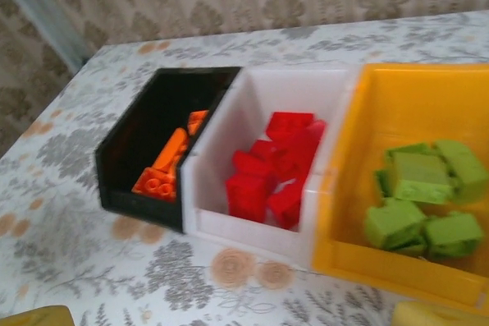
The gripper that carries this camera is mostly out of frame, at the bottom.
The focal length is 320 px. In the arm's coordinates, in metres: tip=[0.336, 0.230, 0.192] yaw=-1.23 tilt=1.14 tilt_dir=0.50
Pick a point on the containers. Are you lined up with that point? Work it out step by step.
Containers: pixel (210, 194)
Where the gripper would land if lowered vertically: below the picture
Offset right in the picture ≈ -0.063 m
Offset up in the picture ≈ 0.163 m
Picture right, in the arm's axes = (cos(yaw), sin(yaw)) = (cos(-1.23), sin(-1.23)) = (0.334, -0.942)
Picture up, in the arm's axes = (-sin(yaw), cos(yaw)) = (0.942, 0.334)
Move = offset right × picture right + offset up × picture up = -0.063 × (0.334, -0.942) + 0.163 × (0.942, 0.334) = (0.133, 0.114) m
New position = tip + move = (0.336, 0.230) + (0.133, 0.114) = (0.469, 0.344) m
Length of the move = √(0.133² + 0.114²) = 0.175 m
Lined up (within 0.02 m)? 0.175 ≥ 0.02, so no
